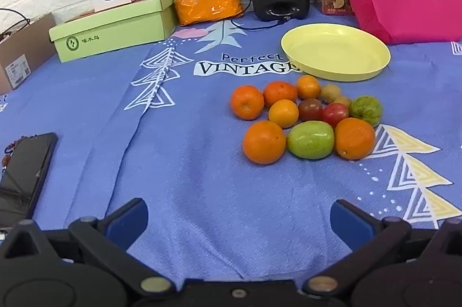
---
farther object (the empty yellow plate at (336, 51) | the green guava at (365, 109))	the empty yellow plate
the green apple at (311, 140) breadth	5 cm
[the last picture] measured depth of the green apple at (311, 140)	26 cm
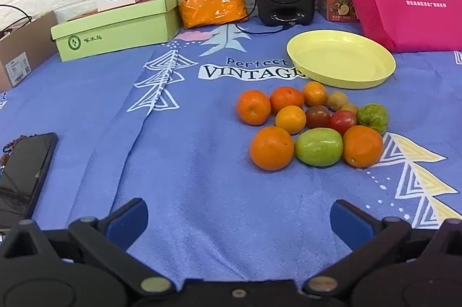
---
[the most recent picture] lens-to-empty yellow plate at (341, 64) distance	44 cm
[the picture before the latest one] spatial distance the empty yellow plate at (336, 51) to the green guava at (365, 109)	20 cm
